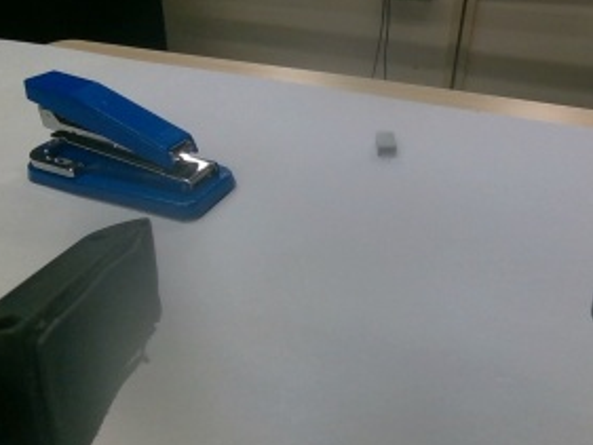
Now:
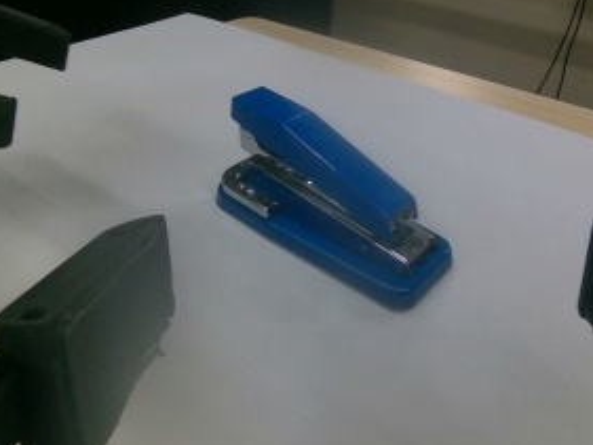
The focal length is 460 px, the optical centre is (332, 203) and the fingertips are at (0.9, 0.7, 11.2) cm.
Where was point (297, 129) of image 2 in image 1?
[87, 98]
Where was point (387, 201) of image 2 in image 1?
[166, 138]
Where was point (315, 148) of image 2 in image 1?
[103, 109]
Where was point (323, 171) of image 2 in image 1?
[112, 125]
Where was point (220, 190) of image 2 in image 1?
[30, 167]
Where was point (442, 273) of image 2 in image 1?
[228, 190]
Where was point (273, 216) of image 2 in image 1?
[79, 175]
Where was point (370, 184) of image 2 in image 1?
[152, 128]
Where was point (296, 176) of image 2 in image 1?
[92, 137]
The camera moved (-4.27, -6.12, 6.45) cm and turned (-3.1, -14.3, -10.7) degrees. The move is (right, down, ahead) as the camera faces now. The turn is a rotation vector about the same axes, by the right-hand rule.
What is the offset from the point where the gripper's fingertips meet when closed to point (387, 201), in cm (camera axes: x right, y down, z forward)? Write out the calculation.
In image 1: (166, 138)
Lens distortion: small
With the camera's turn undone = (166, 138) rotated by (3.1, 14.3, 10.7) degrees = (302, 98)
Shift in y = 98 - 201 = -103 px
Pixels from centre = 98 - 203 = -105 px
Depth = (focal length * move down - pixels from centre * move ahead) / shift = (460 * (-6.12) - (-105) * 6.45) / (-103) = (-2815.2 - (-677.25)) / (-103) = -2137.95 / (-103) = 20.8 cm
Right of the camera = (x - centre x) * depth / focal length = (387 - 332) * 20.8 / 460 = 2.5 cm
Down from the camera = (y - centre y) * depth / focal length = (201 - 203) * 20.8 / 460 = -0.1 cm
From the fingertips = (right, down, depth) - fingertips = (2.5, -0.1, 20.8) - (0.9, 0.7, 11.2) = (1.6, -0.8, 9.6) cm
Is that point where the fingertips would close? no
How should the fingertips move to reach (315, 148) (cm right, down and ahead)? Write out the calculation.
In image 1: (103, 109)
Lens distortion: small
With the camera's turn undone = (103, 109) rotated by (3.1, 14.3, 10.7) degrees = (252, 63)
Shift in y = 63 - 148 = -85 px
Pixels from centre = 63 - 203 = -140 px
Depth = (focal length * move down - pixels from centre * move ahead) / shift = (460 * (-6.12) - (-140) * 6.45) / (-85) = (-2815.2 - (-903)) / (-85) = -1912.2 / (-85) = 22.5 cm
Right of the camera = (x - centre x) * depth / focal length = (315 - 332) * 22.5 / 460 = -0.8 cm
Down from the camera = (y - centre y) * depth / focal length = (148 - 203) * 22.5 / 460 = -2.7 cm
From the fingertips = (right, down, depth) - fingertips = (-0.8, -2.7, 22.5) - (0.9, 0.7, 11.2) = (-1.7, -3.4, 11.3) cm
Is that point where the fingertips would close? no
